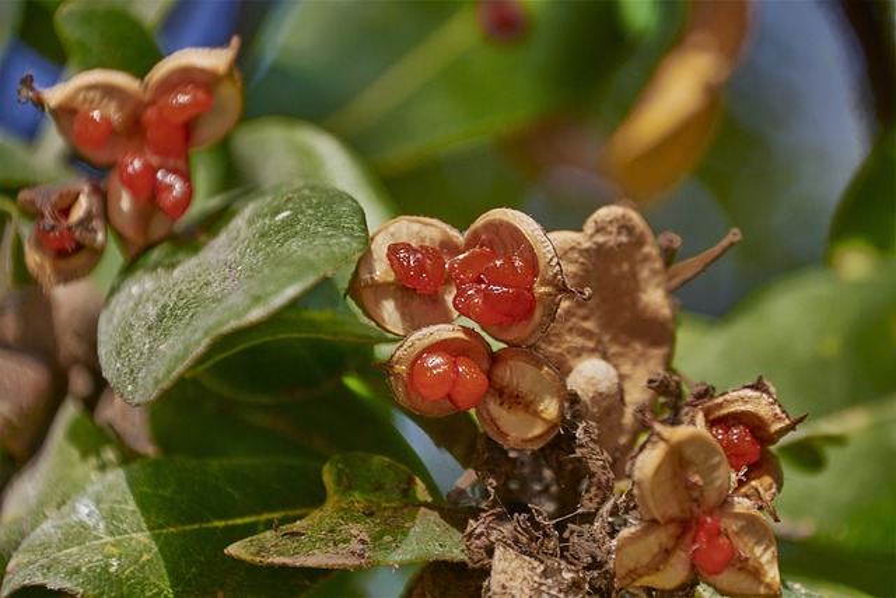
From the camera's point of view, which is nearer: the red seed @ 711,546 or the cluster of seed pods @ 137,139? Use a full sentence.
Comparing the red seed @ 711,546 and the cluster of seed pods @ 137,139, the smaller distance from the camera belongs to the red seed.

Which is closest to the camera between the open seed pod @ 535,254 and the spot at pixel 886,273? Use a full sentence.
Weighing the open seed pod @ 535,254 against the spot at pixel 886,273 for camera distance, the nearer is the open seed pod @ 535,254.

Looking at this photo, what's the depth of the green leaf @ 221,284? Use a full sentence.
In camera coordinates, the green leaf @ 221,284 has a depth of 0.156 m.

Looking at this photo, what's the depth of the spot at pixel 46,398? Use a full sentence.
The z-distance from the camera to the spot at pixel 46,398 is 0.201 m.

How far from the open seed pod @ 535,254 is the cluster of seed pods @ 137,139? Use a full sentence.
From the cluster of seed pods @ 137,139 to the open seed pod @ 535,254 it is 0.047 m.

